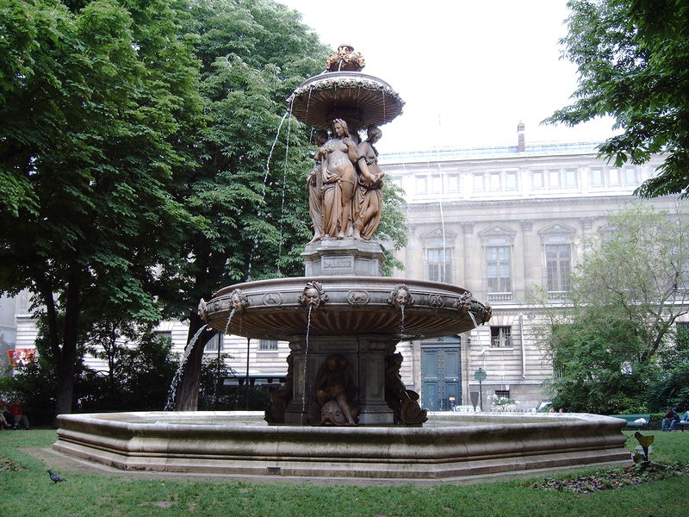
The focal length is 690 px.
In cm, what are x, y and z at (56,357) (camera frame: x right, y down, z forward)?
(-921, 315, 2200)

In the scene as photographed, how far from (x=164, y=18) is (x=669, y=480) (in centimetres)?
1819

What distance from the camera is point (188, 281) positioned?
80.1ft

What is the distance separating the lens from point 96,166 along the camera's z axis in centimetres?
1877

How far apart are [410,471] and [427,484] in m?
0.34

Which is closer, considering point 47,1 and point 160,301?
point 47,1

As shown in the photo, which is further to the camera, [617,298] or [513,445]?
[617,298]

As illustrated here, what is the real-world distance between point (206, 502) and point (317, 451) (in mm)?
1837

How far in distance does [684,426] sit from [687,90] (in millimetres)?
14985

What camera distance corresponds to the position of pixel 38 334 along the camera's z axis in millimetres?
29453

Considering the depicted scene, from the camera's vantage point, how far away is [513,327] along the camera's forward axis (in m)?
49.7

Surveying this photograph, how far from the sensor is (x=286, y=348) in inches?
1909

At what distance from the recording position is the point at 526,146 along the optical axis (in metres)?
54.1

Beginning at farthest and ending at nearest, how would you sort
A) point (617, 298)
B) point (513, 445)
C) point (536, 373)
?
point (536, 373) → point (617, 298) → point (513, 445)

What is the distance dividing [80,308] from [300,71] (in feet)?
37.7

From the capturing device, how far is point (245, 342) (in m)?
47.2

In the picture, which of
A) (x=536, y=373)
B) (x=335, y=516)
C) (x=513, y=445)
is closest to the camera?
(x=335, y=516)

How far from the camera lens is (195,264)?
22.9 meters

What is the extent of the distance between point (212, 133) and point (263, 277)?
504 centimetres

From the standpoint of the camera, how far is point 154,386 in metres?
28.2

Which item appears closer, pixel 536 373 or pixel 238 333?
pixel 238 333

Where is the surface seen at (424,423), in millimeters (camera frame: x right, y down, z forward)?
(1443, 2987, 12469)

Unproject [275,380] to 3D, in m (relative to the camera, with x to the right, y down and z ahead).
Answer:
(-4.38, 7.71, 43.53)
